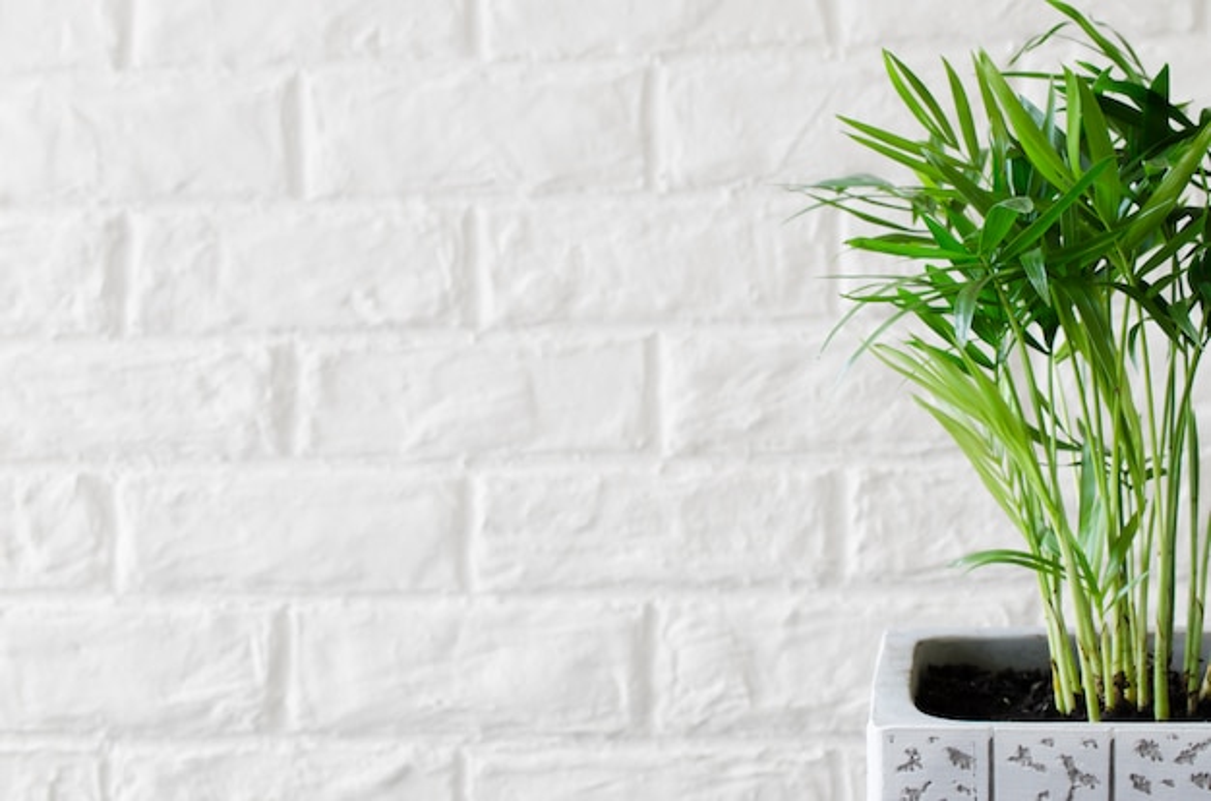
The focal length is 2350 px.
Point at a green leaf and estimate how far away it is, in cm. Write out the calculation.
Pixel: (1026, 126)
Edge pixels: (979, 57), (1066, 188)
Size in the image = √((1066 − 979)² + (188 − 57)²) = 157 px
True size ≈ 6.5 cm
Distance = focal length × true size ÷ size in the image = 2350 × 6.5 ÷ 157 = 97.3 cm
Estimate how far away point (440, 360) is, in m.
1.36
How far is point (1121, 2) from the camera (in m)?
1.31
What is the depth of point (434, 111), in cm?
135.8
